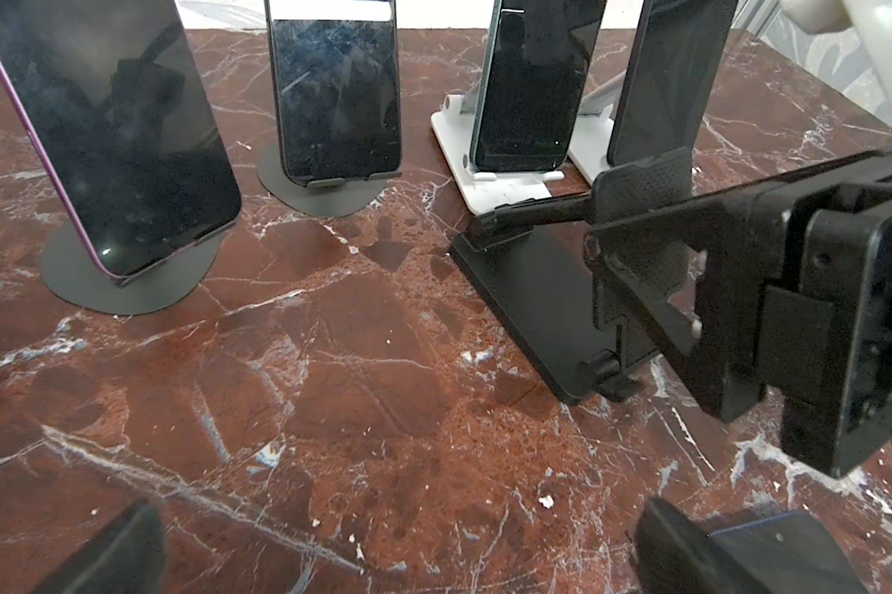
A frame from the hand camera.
> Lateral shift needed to align the end effector with the round-based stand near [155, 290]? In centimeters, please. Use a full sentence.
Seen from the wrist camera, the round-based stand near [155, 290] is offset from the fingertips by 12.5cm to the left.
> Would the round-based stand near [155, 290] remain out ahead of the end effector after it moves 7.2cm forward? Yes or no?
Yes
